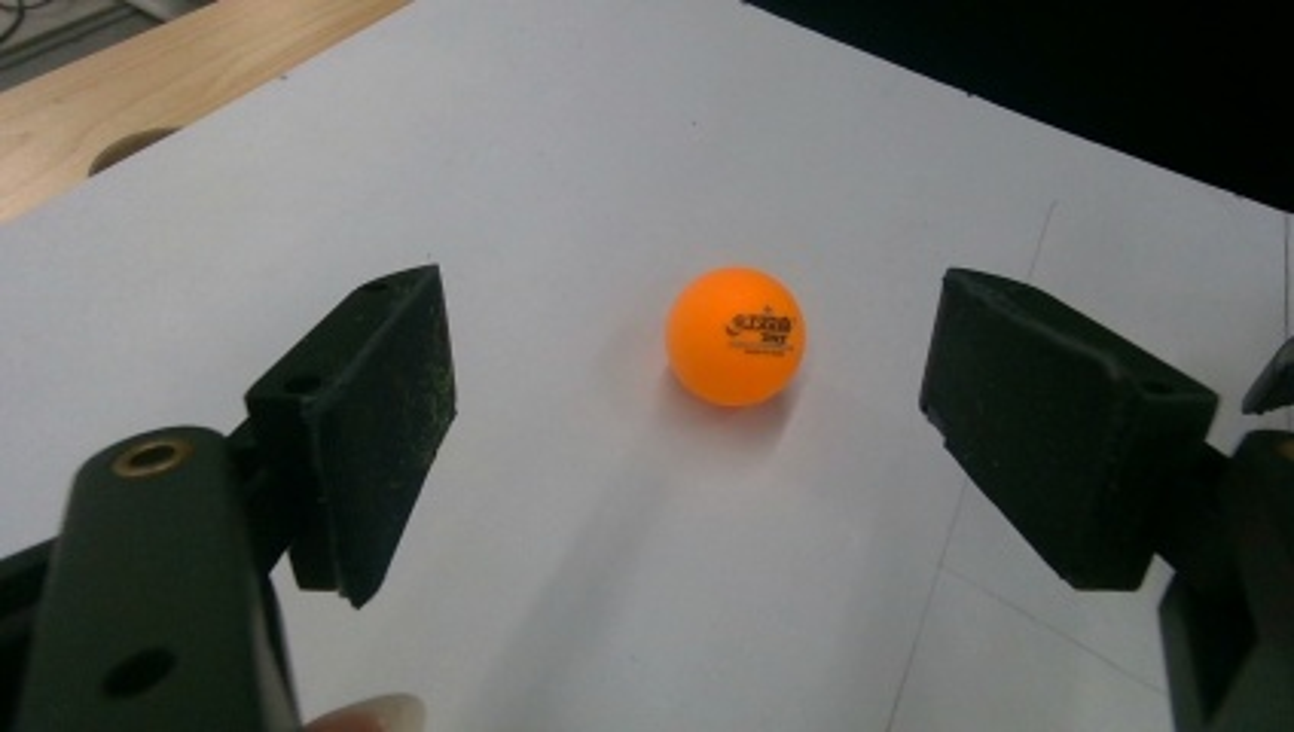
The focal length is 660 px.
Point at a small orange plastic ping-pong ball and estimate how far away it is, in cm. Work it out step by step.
Location: (733, 327)
Edge pixels: (666, 337), (804, 337)
Size in pixels = 804 - 666 = 138 px
True size ≈ 3.8 cm
Depth = focal length * true size / size in pixels = 660 * 3.8 / 138 = 18.2 cm
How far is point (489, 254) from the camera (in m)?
0.229
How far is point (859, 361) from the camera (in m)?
0.222
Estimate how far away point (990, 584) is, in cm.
18.2
